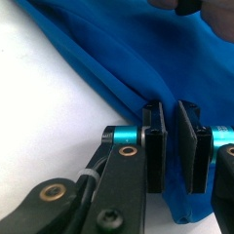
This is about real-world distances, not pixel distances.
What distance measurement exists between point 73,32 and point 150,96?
59 mm

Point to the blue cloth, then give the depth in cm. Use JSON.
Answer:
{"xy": [164, 48], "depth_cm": 15.7}

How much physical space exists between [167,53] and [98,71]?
0.069 metres

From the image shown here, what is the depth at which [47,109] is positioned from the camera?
123 millimetres

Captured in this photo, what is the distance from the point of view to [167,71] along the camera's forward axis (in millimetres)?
149

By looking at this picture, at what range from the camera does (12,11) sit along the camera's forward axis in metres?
0.144

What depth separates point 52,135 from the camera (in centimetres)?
11.7

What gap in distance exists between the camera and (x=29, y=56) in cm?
13.4

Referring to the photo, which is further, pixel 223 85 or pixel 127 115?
pixel 223 85

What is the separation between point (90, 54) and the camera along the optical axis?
0.128 metres

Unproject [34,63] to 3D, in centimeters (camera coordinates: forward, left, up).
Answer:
(13.2, 4.7, 3.1)

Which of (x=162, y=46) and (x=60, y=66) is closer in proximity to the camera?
(x=60, y=66)

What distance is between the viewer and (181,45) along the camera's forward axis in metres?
0.161

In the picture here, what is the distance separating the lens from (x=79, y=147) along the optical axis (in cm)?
11.9

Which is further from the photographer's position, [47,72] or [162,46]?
[162,46]

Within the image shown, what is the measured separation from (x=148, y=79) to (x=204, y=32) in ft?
0.288

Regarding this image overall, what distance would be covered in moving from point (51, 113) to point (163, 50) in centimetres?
9.2

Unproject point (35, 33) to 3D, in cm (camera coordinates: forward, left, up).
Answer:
(12.8, 4.5, 4.7)
